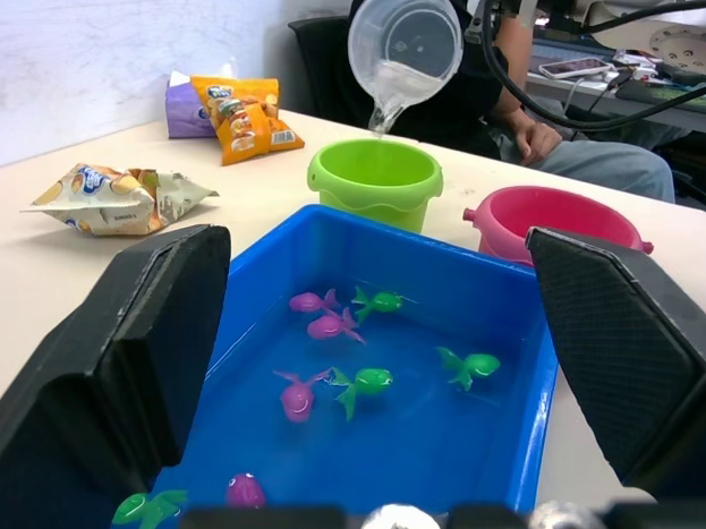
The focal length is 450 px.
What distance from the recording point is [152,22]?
0.667m

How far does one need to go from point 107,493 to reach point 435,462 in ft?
0.670

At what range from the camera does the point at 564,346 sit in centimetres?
8.4

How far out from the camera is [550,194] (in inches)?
14.39

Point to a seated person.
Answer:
(536,127)

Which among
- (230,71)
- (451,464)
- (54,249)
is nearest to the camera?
(451,464)

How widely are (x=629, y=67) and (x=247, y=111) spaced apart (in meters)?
1.058

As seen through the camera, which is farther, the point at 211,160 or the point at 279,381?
the point at 211,160

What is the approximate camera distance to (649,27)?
0.300m

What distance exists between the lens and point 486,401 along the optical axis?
270 millimetres

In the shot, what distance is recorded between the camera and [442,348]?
0.990 feet

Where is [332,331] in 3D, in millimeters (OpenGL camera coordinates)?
(-15, -47, -311)

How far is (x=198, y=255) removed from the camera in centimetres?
7.7

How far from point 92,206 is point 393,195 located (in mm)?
261

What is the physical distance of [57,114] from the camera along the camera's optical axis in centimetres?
59.9

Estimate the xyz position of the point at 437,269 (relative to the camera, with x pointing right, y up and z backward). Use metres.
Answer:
(0.057, -0.003, -0.303)

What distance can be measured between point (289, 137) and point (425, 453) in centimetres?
50.2

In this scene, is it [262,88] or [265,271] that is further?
[262,88]

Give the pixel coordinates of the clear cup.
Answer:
[406, 43]
